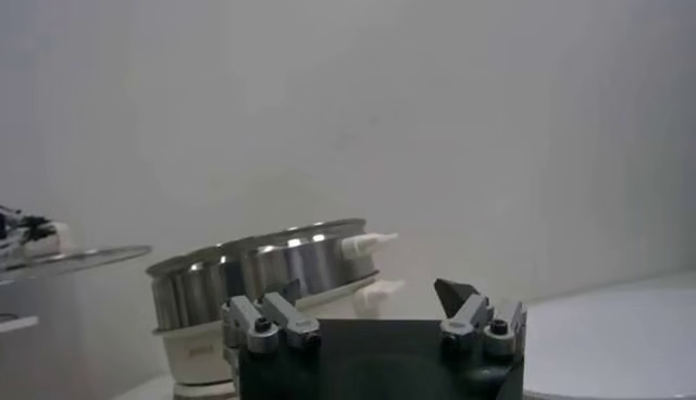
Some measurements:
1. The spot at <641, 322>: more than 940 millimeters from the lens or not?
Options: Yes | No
No
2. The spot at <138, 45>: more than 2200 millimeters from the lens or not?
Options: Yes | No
No
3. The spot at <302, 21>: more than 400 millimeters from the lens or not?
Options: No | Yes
Yes
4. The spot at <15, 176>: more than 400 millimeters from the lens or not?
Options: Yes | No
Yes
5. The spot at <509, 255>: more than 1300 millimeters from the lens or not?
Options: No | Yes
No
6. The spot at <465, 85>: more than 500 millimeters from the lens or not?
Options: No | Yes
Yes
